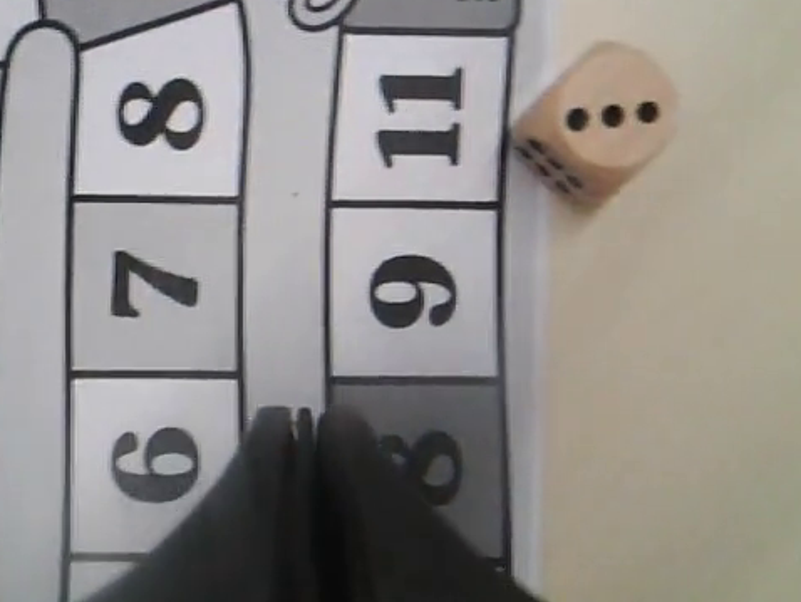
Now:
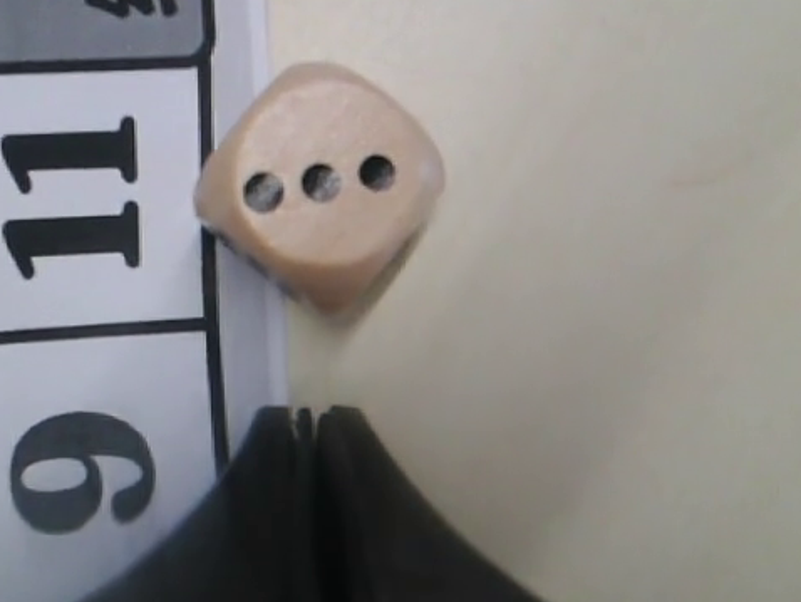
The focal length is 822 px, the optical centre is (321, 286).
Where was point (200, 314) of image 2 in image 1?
[494, 199]
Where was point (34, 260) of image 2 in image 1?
[393, 157]
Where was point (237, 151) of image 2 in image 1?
[562, 92]
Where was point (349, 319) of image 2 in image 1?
[590, 210]
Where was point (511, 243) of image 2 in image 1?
[710, 171]
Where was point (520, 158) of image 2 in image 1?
[722, 114]
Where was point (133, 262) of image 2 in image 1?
[455, 162]
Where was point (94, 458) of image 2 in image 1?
[421, 284]
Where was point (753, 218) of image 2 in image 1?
out of view
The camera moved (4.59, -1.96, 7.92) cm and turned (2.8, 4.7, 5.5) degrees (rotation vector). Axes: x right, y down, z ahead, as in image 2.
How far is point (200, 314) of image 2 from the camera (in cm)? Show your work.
In image 1: (494, 199)
Lens distortion: small
Corrected for the turn = (494, 199) rotated by (-2.8, -4.7, -5.5) degrees = (417, 228)
Shift in x = 417 - 200 = 217 px
Pixels from centre = 417 - 321 = 96 px
Depth = (focal length · move right - pixels from centre · move ahead) / shift = (822 · 4.59 - 96 · 7.92) / 217 = (3772.98 - 760.32) / 217 = 3012.66 / 217 = 13.9 cm
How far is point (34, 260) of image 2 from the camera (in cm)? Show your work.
In image 1: (393, 157)
Lens distortion: small
Corrected for the turn = (393, 157) rotated by (-2.8, -4.7, -5.5) degrees = (315, 195)
Shift in x = 315 - 34 = 281 px
Pixels from centre = 315 - 321 = -6 px
Depth = (focal length · move right - pixels from centre · move ahead) / shift = (822 · 4.59 - (-6) · 7.92) / 281 = (3772.98 - (-47.52)) / 281 = 3820.5 / 281 = 13.6 cm
